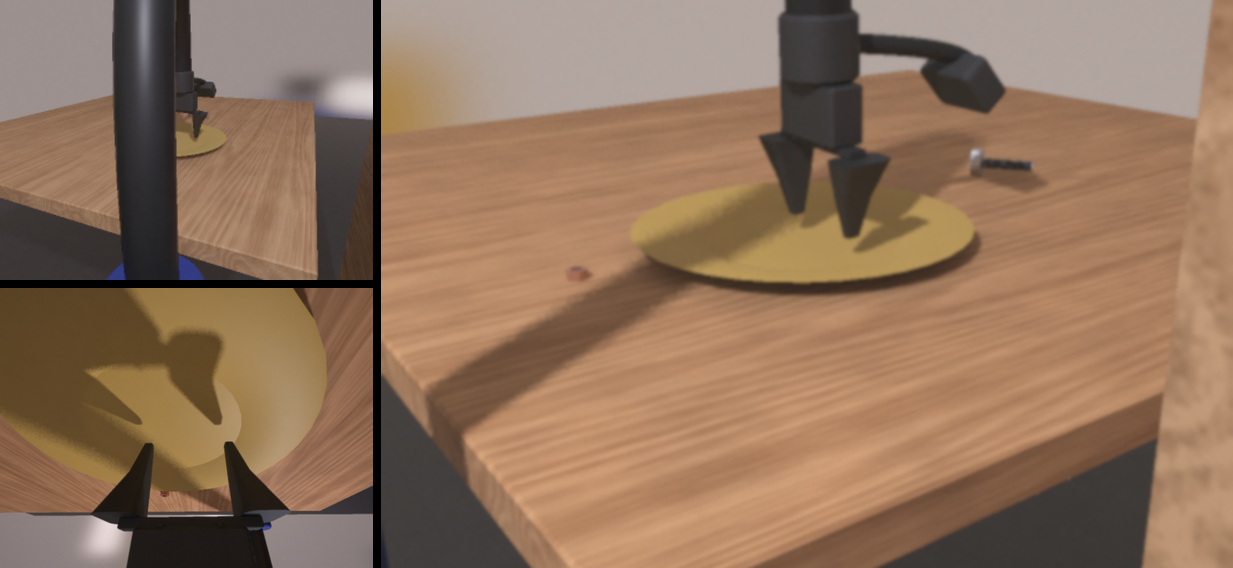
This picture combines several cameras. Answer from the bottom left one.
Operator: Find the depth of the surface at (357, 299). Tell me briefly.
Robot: Approximately 7.7cm.
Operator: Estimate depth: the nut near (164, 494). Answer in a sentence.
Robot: It's roughly 26.6cm from the lens.
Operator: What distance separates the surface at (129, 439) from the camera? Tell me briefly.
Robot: Estimated at 15.7cm.
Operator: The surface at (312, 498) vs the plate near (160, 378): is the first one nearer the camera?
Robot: no
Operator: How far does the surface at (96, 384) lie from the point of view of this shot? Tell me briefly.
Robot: 11.0cm from the camera.
